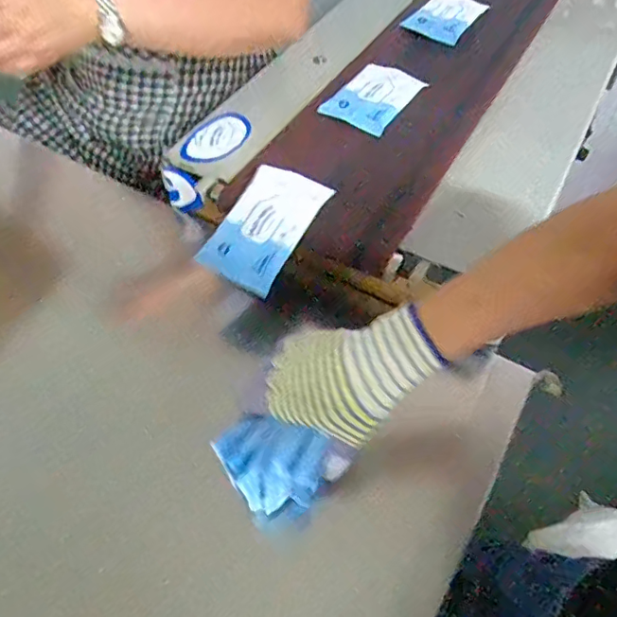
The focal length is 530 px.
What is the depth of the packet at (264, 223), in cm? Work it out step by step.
Edge pixels: (300, 174), (229, 281)
Actual size ≈ 12.9 cm
Size in pixels = √((300 − 229)² + (281 − 174)²) = 128 px
Distance = focal length × actual size / size in pixels = 530 × 12.9 / 128 = 53.4 cm
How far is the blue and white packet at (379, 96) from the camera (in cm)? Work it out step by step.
Edge pixels: (317, 111), (427, 85)
Actual size ≈ 14.7 cm
Size in pixels = √((427 − 317)² + (111 − 85)²) = 113 px
Distance = focal length × actual size / size in pixels = 530 × 14.7 / 113 = 68.9 cm
